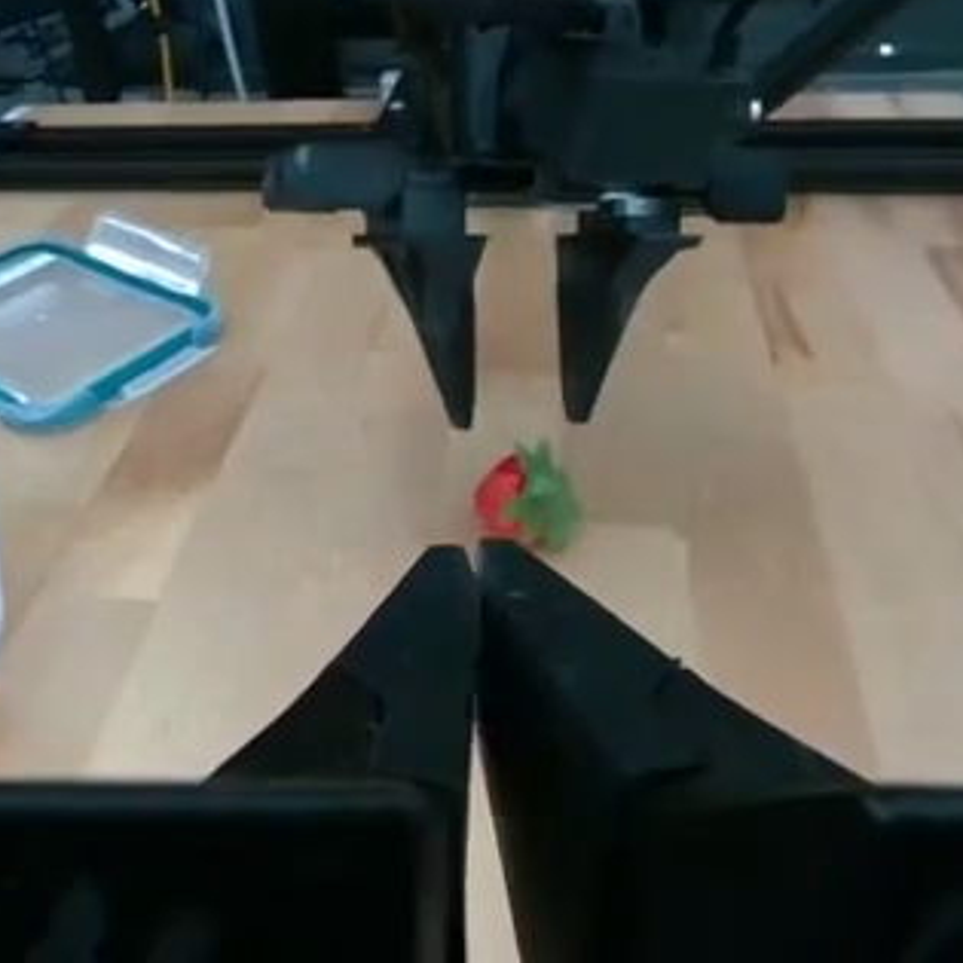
Set the gripper width for the strawberry at x=527, y=499: how wide is it, in m? A rough figure will do. Digits only. 0.04
